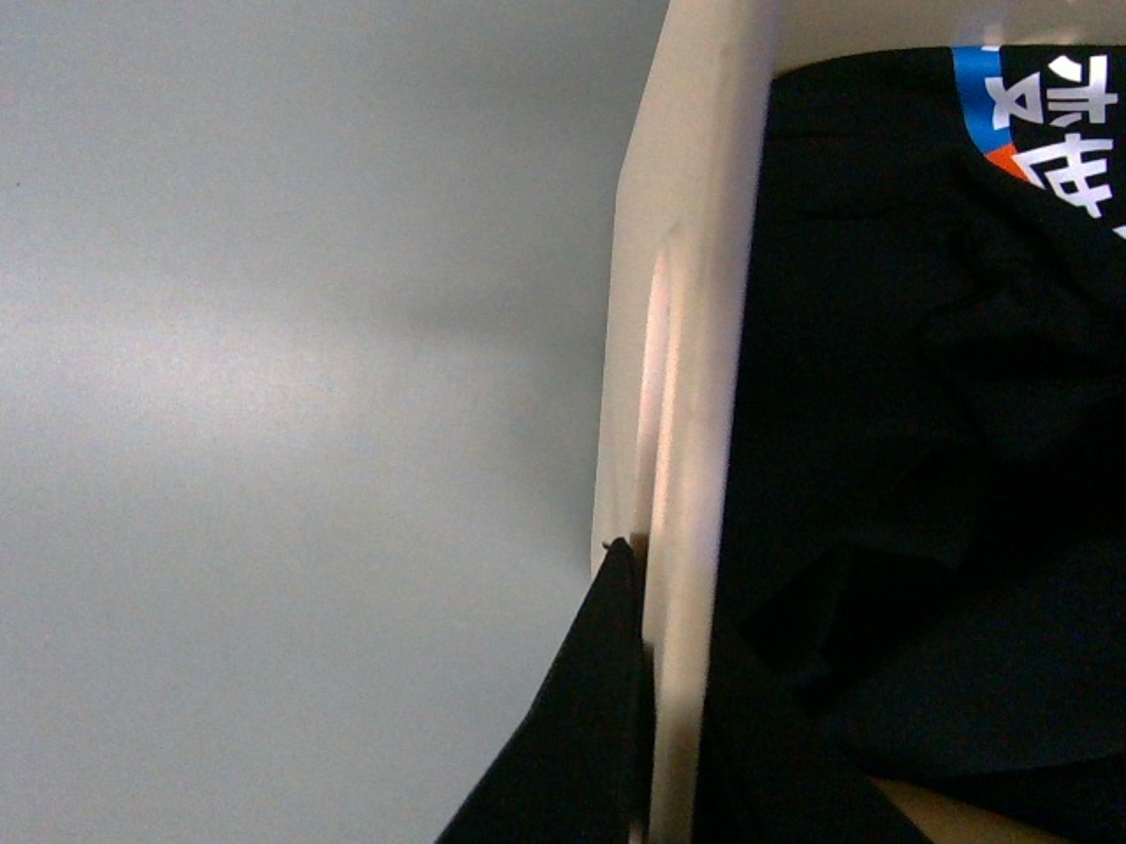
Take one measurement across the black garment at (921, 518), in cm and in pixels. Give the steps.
True span ~ 23.4 cm
Endpoints: (921, 50), (921, 783)
Span in pixels = 783 - 50 = 733 px
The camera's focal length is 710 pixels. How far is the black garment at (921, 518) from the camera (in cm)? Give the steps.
Depth = focal length * true span / span in pixels = 710 * 23.4 / 733 = 22.7 cm
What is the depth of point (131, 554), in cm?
26.9
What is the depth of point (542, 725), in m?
0.064
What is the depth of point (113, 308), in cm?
25.4
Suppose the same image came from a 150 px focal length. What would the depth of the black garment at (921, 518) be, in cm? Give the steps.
Depth = focal length * true span / span in pixels = 150 * 23.4 / 733 = 4.8 cm
